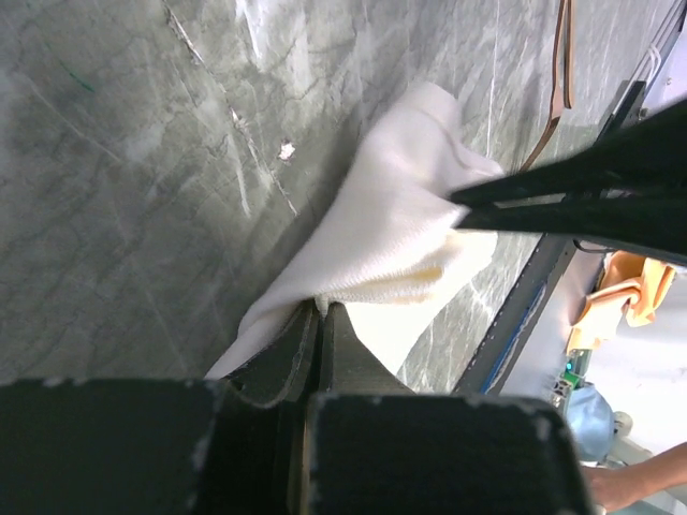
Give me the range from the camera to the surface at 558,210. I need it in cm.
I'd say 9.4 cm.

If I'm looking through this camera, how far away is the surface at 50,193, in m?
About 0.084 m.

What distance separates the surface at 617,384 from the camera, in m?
About 1.402 m.

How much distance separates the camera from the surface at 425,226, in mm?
Close to 119 mm.

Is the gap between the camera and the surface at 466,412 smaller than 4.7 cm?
Yes.

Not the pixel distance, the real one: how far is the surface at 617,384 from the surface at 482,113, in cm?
Looks like 154.6 cm.

